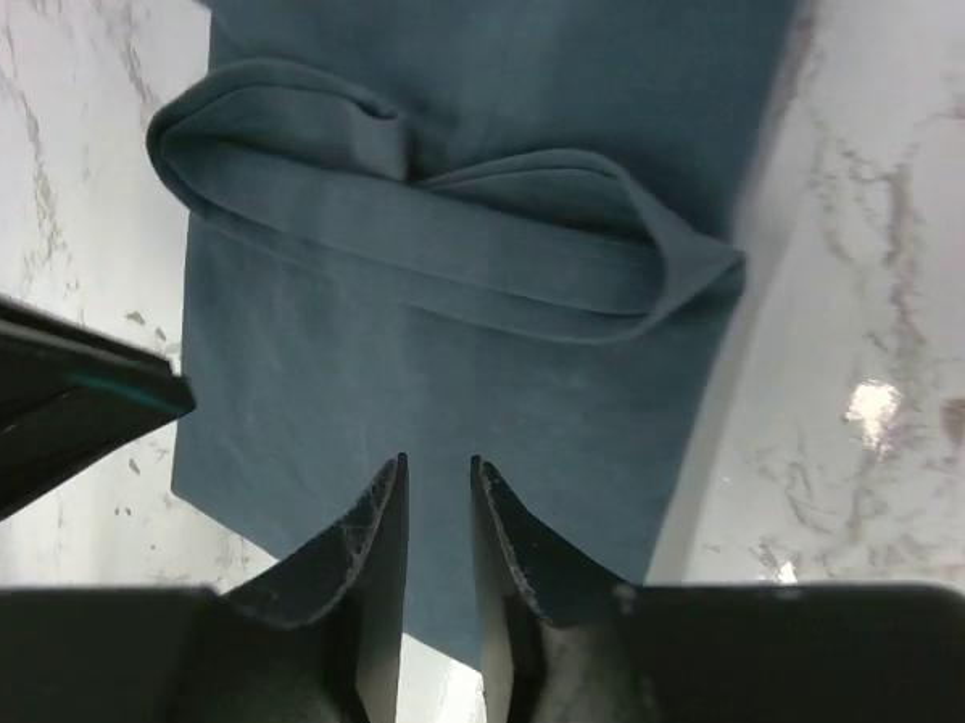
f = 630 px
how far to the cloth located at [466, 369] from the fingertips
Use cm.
8 centimeters.
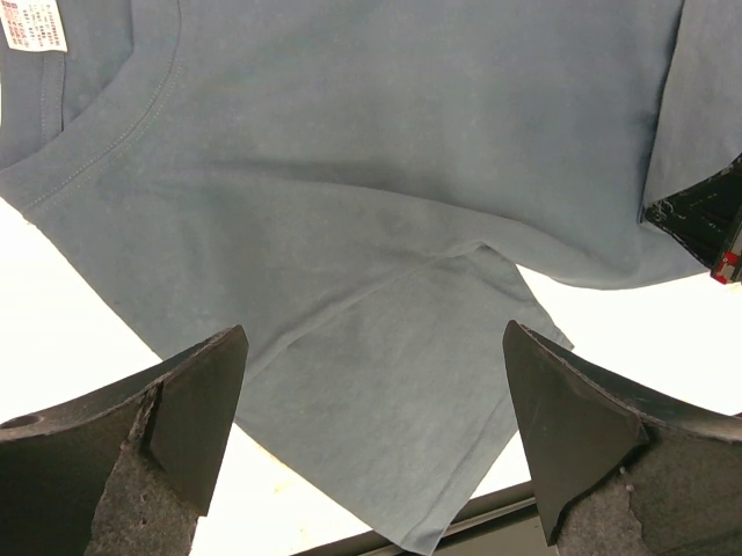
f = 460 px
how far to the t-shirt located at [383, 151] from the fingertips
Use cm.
19 centimeters.
